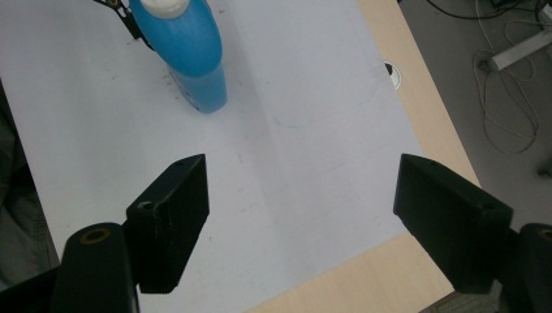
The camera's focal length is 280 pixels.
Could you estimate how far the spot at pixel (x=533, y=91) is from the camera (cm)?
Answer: 137.6 cm
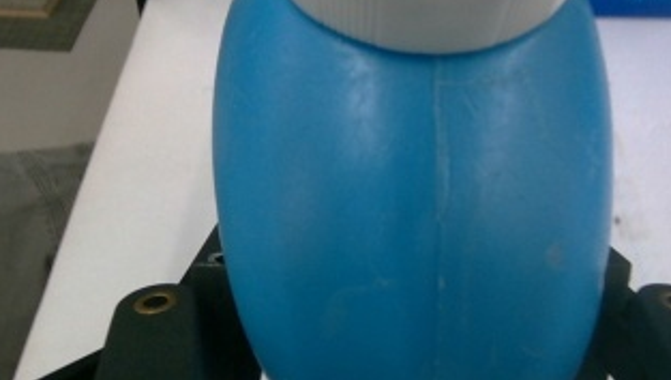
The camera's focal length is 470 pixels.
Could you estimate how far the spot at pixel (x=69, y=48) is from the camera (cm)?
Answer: 135.1 cm
